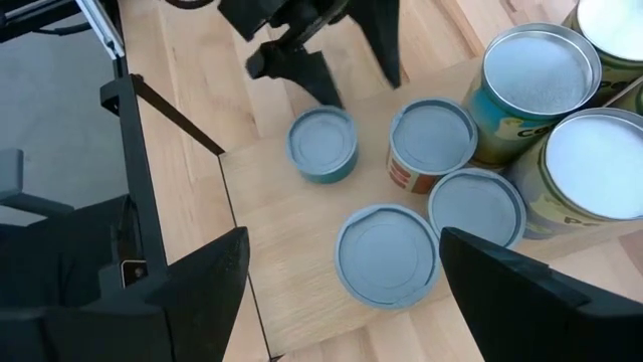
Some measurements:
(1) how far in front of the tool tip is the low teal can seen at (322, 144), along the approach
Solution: About 19.3 cm.
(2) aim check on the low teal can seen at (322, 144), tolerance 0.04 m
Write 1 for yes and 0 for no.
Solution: 1
